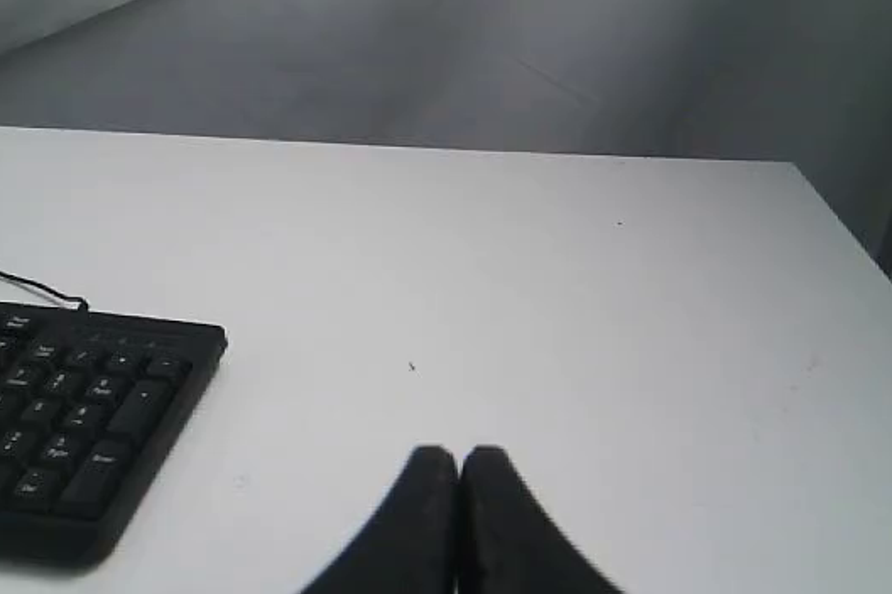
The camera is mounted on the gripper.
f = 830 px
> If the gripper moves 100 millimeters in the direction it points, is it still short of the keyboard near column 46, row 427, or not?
yep
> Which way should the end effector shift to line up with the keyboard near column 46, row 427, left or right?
left
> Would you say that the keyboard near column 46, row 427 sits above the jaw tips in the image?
yep
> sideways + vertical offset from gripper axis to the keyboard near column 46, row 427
left by 163 millimeters; down by 89 millimeters
